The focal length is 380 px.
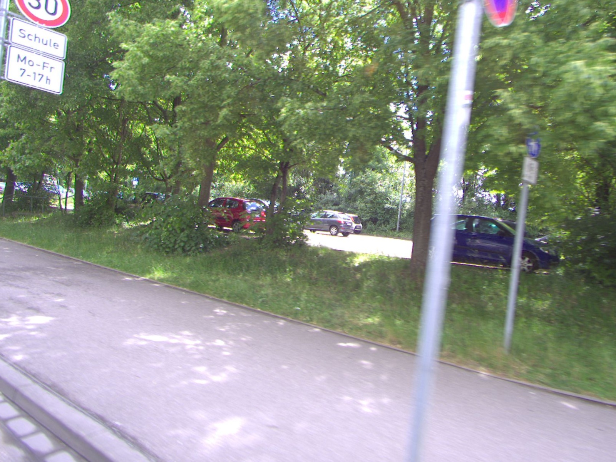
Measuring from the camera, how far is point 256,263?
1034 cm

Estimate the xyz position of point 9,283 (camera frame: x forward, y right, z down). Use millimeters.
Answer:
(6488, -4822, 825)

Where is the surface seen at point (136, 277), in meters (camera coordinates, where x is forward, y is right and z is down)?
(8.17, -3.55, 0.94)

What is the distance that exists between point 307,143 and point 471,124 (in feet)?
16.4

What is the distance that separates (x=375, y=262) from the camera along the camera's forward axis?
978 centimetres

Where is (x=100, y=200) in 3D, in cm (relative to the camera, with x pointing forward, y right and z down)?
(1666, -868, -123)

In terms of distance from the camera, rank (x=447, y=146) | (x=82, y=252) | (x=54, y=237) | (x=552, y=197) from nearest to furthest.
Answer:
(x=447, y=146) < (x=552, y=197) < (x=82, y=252) < (x=54, y=237)

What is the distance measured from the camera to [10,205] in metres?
21.9

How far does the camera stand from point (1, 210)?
20.7 meters

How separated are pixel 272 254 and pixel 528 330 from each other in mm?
6979

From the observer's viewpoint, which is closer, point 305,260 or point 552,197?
point 552,197

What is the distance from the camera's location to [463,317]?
232 inches

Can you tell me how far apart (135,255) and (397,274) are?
24.5ft

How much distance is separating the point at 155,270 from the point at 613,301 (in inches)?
374

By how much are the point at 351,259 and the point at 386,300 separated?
2818 millimetres

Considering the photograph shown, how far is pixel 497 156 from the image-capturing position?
4.22 m

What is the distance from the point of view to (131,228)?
16404 millimetres

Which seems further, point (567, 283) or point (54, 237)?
point (54, 237)

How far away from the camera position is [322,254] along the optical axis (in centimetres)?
1088

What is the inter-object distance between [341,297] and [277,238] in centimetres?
463

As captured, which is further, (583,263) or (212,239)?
(212,239)

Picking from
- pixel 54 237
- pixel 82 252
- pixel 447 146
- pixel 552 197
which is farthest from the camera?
pixel 54 237

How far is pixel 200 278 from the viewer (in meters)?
7.91
